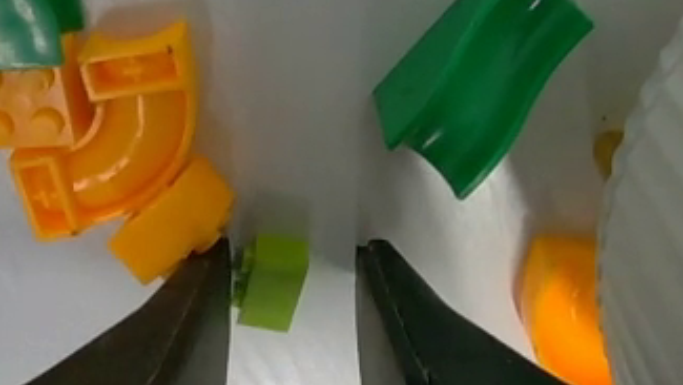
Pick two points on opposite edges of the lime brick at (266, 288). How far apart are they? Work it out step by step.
Actual size ≈ 1.8 cm
Edge pixels: (259, 326), (278, 231)
Apparent size = √((278 − 259)² + (326 − 231)²) = 97 px
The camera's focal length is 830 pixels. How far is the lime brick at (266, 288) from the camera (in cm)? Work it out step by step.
Depth = focal length × actual size / apparent size = 830 × 1.8 / 97 = 15.4 cm
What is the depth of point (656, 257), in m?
0.098
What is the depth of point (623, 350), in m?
0.110
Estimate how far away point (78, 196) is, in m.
0.137
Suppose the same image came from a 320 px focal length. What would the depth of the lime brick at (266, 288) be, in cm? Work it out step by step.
Depth = focal length × actual size / apparent size = 320 × 1.8 / 97 = 5.9 cm
